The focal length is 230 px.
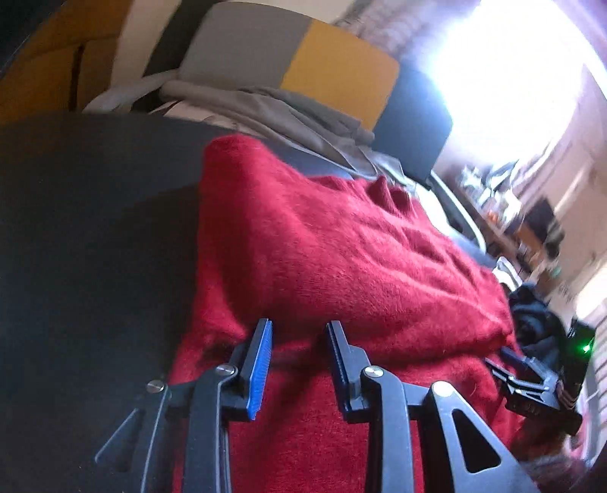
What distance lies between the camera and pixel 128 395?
0.252 feet

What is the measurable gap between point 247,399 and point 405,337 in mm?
109

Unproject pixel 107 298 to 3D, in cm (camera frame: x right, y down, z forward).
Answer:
(-10.9, 2.0, 10.0)

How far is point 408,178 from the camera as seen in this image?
0.774 meters

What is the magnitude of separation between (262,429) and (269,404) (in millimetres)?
15

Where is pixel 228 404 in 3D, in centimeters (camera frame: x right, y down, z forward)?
(-2.3, 4.6, 6.5)

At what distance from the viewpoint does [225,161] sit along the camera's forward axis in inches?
6.07

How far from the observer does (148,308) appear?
4.33 inches

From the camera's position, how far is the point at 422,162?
85.3 cm

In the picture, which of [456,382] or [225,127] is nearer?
[456,382]

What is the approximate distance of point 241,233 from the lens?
12.9cm

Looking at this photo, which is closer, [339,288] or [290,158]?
[339,288]

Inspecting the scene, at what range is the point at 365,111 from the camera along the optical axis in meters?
0.705

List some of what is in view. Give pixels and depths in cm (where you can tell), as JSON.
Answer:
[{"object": "dark seat", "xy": [94, 227]}, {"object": "fuzzy red sweater", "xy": [341, 266], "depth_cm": 13.7}]

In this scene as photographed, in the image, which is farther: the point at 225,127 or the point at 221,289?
the point at 225,127

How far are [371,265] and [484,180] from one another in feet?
5.484

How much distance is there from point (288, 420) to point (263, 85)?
865mm

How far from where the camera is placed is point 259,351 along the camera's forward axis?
9.1cm
